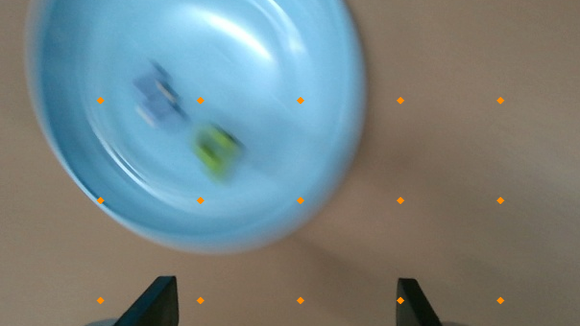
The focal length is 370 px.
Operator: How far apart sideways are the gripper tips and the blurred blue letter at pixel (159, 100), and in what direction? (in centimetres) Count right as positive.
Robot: -8.6
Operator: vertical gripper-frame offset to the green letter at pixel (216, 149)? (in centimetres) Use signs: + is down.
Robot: -6.1
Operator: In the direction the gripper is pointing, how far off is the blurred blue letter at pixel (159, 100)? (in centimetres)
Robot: 8.0
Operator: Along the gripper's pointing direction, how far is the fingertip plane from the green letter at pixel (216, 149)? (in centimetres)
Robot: 7.6
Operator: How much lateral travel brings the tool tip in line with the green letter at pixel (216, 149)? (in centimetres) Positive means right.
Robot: -4.9
